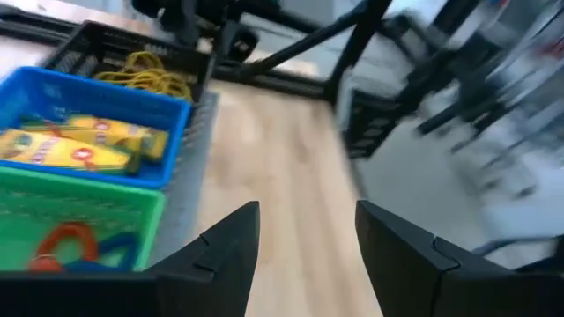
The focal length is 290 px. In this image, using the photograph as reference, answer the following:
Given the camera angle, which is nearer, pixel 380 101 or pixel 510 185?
pixel 380 101

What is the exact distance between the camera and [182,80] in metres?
0.37

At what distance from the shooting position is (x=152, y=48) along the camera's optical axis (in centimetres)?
35.9

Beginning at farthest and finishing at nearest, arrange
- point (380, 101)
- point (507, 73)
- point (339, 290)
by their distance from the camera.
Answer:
point (380, 101) > point (507, 73) > point (339, 290)

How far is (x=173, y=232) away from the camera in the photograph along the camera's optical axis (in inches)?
10.35

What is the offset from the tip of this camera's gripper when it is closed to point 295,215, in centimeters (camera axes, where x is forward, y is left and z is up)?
(37.8, -0.9, -7.3)

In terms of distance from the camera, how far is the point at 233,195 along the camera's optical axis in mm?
476

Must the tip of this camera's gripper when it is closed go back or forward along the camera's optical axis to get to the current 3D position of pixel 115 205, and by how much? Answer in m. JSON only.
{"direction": "forward", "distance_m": 0.117}

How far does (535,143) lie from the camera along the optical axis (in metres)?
2.34

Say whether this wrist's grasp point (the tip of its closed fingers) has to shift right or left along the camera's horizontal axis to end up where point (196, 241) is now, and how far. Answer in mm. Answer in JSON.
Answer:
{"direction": "left", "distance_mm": 32}

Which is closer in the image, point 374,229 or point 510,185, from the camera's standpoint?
point 374,229

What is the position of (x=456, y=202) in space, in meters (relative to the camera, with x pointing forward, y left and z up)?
(2.157, -1.305, -0.316)

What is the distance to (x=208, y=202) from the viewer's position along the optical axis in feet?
1.48

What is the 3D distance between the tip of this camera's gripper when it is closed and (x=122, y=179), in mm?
175

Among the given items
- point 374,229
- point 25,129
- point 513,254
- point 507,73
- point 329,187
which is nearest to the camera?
point 374,229

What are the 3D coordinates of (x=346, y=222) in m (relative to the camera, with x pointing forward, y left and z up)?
(0.509, -0.111, -0.108)

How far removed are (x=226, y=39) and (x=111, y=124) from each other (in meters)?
0.23

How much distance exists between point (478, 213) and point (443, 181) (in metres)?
0.33

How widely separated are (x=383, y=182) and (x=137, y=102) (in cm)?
196.5

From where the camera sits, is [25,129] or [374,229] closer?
[374,229]

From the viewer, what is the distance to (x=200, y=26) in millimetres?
428

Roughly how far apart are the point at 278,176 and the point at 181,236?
287mm

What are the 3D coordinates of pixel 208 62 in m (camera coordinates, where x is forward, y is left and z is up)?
(0.368, 0.099, 0.129)

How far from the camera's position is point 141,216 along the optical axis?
9.28 inches

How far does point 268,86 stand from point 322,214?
1.162 feet

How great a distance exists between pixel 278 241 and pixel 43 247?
29.0 centimetres

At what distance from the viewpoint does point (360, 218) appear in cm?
10.2
